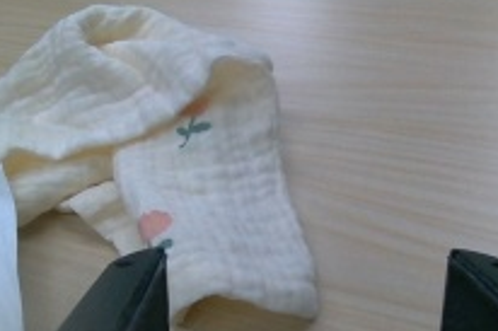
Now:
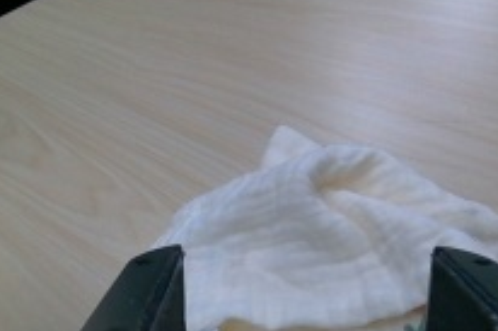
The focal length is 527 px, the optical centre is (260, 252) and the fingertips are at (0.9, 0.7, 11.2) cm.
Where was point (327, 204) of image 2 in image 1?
[100, 50]
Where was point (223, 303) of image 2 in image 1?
[7, 143]
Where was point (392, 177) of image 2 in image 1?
[159, 27]
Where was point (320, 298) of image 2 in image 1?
[102, 126]
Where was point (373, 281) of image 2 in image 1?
[148, 101]
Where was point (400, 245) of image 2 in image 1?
[165, 65]
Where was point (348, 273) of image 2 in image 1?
[127, 105]
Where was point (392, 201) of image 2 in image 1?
[158, 39]
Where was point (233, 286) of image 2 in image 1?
[19, 136]
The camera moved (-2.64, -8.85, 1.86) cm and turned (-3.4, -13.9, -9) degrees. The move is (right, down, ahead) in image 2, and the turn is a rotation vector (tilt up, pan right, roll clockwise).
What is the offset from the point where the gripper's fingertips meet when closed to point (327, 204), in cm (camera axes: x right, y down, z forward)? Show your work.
Match in image 1: (100, 50)
Lens distortion: small
Without the rotation = (100, 50) rotated by (3.4, 13.9, 9) degrees = (265, 9)
Disparity in y = 9 - 204 = -195 px
Pixels from centre = 9 - 252 = -243 px
Depth = (focal length * move down - pixels from centre * move ahead) / disparity = (527 * (-8.85) - (-243) * 1.86) / (-195) = (-4663.95 - (-451.98)) / (-195) = -4211.97 / (-195) = 21.6 cm
Right of the camera = (x - centre x) * depth / focal length = (327 - 260) * 21.6 / 527 = 2.7 cm
Down from the camera = (y - centre y) * depth / focal length = (204 - 252) * 21.6 / 527 = -2.0 cm
Offset = (right, down, depth) - fingertips = (2.7, -2.0, 21.6) - (0.9, 0.7, 11.2) = (1.8, -2.7, 10.4) cm
Would closing now pinch that exact spot? no
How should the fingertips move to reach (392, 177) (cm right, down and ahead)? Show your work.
Match in image 1: (159, 27)
Lens distortion: small
Without the rotation = (159, 27) rotated by (3.4, 13.9, 9) degrees = (326, -12)
Disparity in y = -12 - 177 = -189 px
Pixels from centre = -12 - 252 = -264 px
Depth = (focal length * move down - pixels from centre * move ahead) / disparity = (527 * (-8.85) - (-264) * 1.86) / (-189) = (-4663.95 - (-491.04)) / (-189) = -4172.91 / (-189) = 22.1 cm
Right of the camera = (x - centre x) * depth / focal length = (392 - 260) * 22.1 / 527 = 5.5 cm
Down from the camera = (y - centre y) * depth / focal length = (177 - 252) * 22.1 / 527 = -3.1 cm
Offset = (right, down, depth) - fingertips = (5.5, -3.1, 22.1) - (0.9, 0.7, 11.2) = (4.6, -3.8, 10.9) cm
Would closing now pinch that exact spot? no
